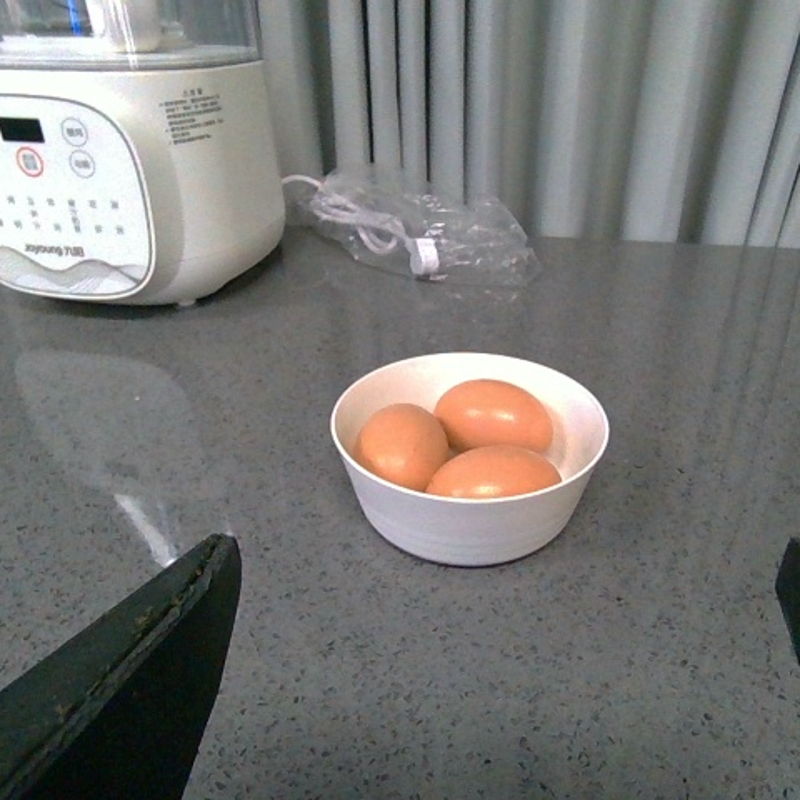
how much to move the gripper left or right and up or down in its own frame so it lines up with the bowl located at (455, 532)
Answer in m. 0.004 m to the left and 0.097 m down
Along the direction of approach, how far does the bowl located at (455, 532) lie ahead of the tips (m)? approx. 0.118 m
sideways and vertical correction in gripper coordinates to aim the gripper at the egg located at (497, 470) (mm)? 12 mm to the right and 80 mm down
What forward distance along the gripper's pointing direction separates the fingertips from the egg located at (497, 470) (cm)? approx. 13.5 cm
